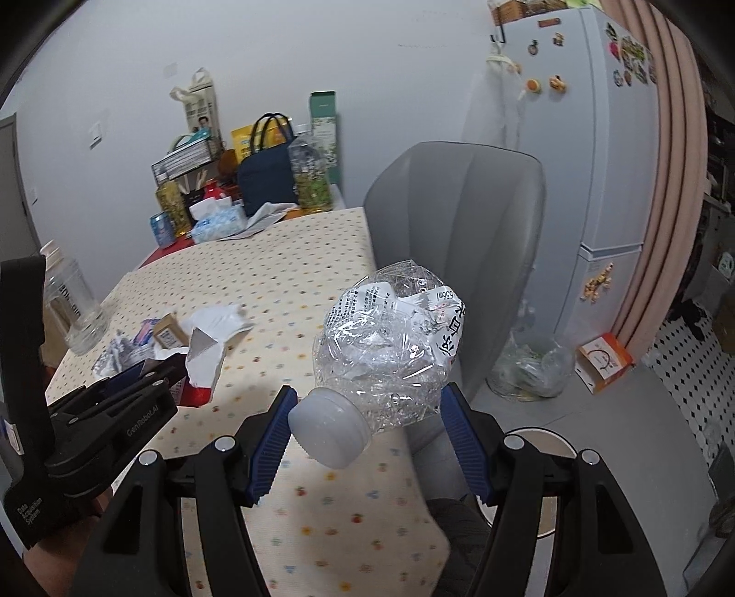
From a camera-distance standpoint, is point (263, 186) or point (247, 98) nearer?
point (263, 186)

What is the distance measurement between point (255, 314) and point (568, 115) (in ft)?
3.358

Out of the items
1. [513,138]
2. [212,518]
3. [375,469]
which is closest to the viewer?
[212,518]

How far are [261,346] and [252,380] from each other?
0.158 feet

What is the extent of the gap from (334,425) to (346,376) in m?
0.029

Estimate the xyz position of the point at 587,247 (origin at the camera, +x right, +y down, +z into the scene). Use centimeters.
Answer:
(71.9, -21.8, 69.4)

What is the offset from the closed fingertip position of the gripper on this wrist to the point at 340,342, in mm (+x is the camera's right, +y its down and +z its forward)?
(-14, -23, 4)

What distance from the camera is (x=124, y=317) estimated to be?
0.412 meters

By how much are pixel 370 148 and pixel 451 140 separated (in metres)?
0.333

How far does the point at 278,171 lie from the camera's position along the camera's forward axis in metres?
0.649

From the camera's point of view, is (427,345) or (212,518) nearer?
(212,518)

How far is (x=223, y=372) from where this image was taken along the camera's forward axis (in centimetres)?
27.9

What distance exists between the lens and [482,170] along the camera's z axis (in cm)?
49.9

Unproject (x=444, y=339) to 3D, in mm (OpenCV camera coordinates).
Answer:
(35, 11, 125)

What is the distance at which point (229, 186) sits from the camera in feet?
2.783

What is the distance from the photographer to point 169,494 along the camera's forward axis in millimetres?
54

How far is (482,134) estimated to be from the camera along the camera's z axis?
897mm

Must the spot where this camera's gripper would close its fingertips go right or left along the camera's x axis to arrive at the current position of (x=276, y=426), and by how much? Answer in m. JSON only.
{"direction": "left", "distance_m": 0.033}

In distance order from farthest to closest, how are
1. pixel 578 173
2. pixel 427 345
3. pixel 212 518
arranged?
pixel 578 173 > pixel 427 345 > pixel 212 518

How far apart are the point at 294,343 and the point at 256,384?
0.211 feet

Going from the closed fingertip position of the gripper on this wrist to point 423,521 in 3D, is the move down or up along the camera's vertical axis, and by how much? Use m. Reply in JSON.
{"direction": "down", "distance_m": 0.123}

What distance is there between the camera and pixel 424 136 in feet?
3.056

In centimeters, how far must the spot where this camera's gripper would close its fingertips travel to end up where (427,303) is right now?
5.1

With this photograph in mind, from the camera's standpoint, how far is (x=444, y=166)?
1.886ft

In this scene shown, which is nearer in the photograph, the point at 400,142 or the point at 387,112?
the point at 387,112

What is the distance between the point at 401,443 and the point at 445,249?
1.671ft

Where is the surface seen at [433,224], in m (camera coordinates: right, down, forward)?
(0.155, -0.210, 0.627)
